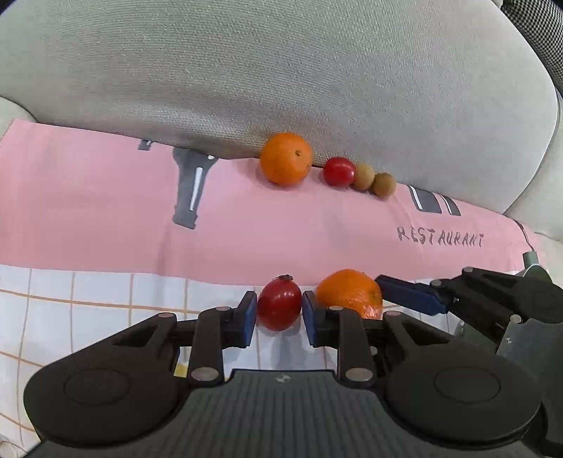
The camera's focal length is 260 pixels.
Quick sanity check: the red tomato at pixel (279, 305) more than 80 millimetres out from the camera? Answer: Yes
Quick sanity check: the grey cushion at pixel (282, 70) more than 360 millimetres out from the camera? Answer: No
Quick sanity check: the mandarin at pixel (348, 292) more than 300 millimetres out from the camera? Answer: No
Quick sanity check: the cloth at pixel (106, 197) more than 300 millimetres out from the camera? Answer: No
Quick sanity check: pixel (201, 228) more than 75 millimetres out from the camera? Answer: Yes
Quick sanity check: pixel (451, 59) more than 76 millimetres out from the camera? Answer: Yes
